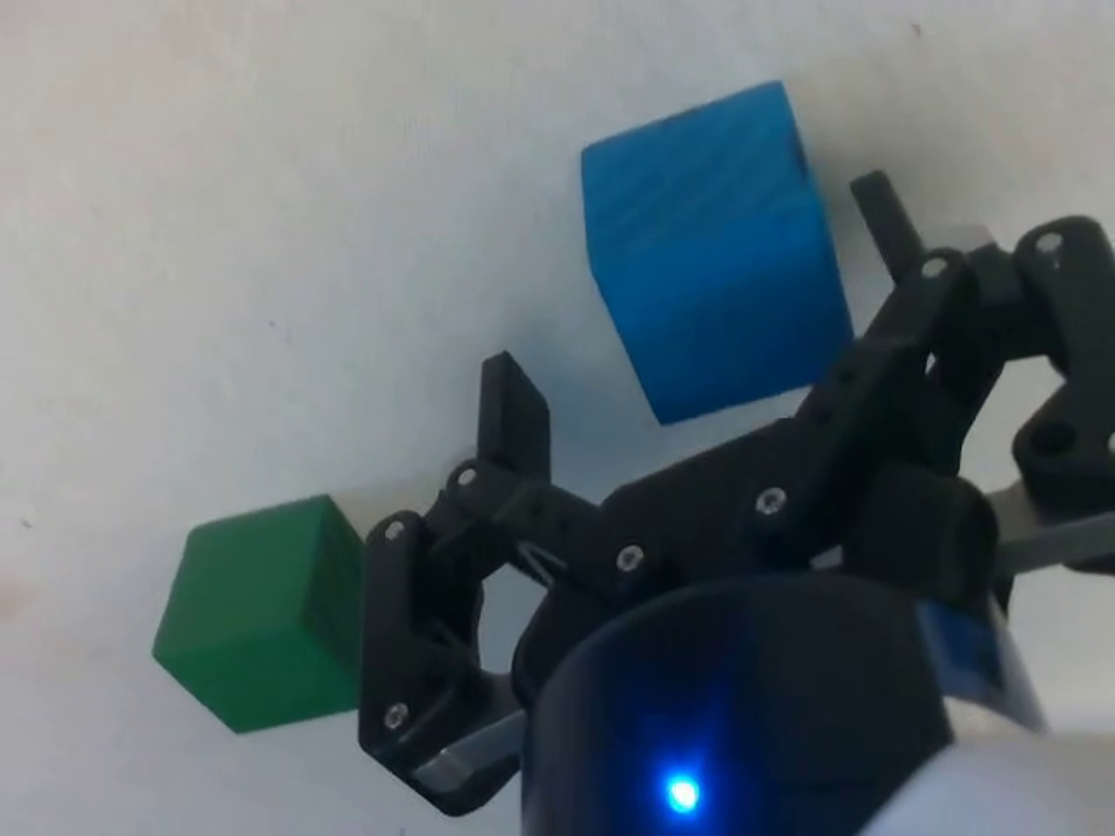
Cutting a strip off one side of this photo to lose the green cube near (256, 636) but keep the blue cube near (706, 227), which side should I cut, right or left?
Answer:
left
If the green cube near (256, 636) were shoved straight toward the blue cube near (706, 227), which way would it slide in the camera's view, right or left?
Answer:
right
